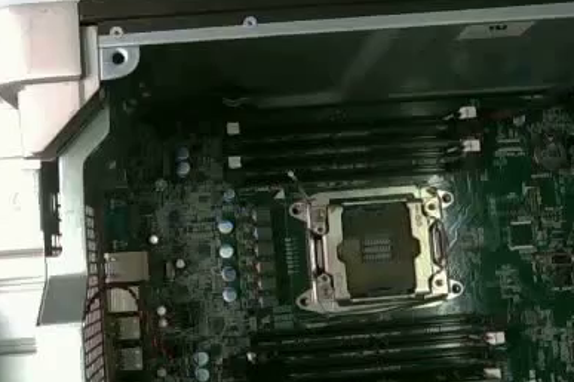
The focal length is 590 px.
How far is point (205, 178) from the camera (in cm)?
36.1
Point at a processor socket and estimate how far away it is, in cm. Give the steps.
Pixel: (375, 240)
Edges: (309, 255), (447, 244)
Size in the image = sqrt((447 - 309)^2 + (255 - 244)^2) = 138 px
Actual size ≈ 8.5 cm
Depth = focal length * actual size / size in the image = 590 * 8.5 / 138 = 36.3 cm
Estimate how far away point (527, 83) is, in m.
0.341
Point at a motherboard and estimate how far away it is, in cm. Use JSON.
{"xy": [408, 256], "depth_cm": 35.7}
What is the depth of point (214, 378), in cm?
35.2
